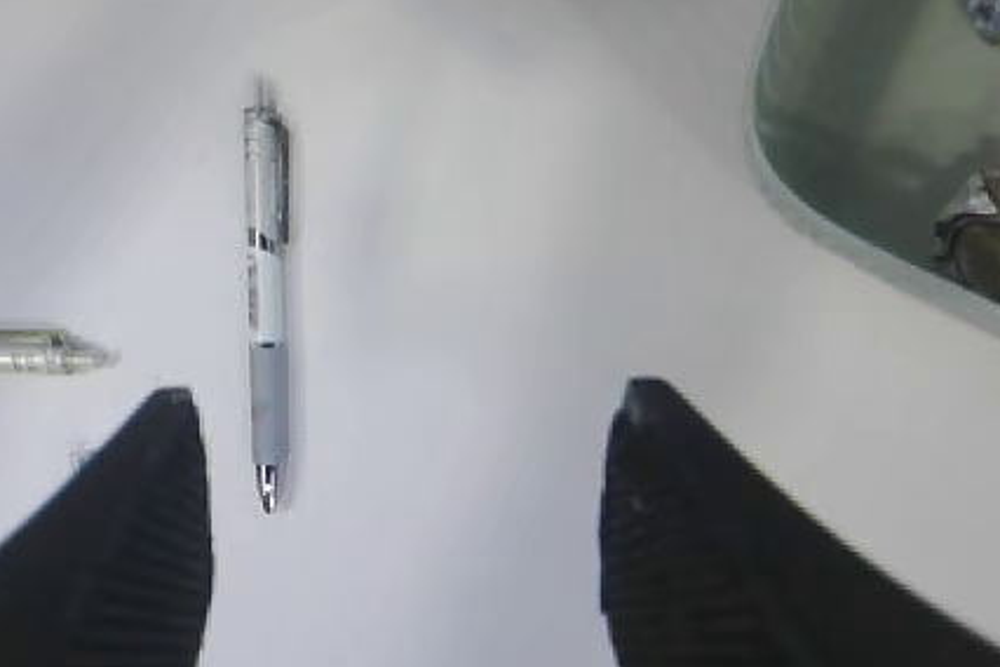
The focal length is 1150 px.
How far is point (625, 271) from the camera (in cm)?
38.1
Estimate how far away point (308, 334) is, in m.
0.40
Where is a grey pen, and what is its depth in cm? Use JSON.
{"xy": [266, 137], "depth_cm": 40.6}
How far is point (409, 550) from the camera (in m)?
0.38
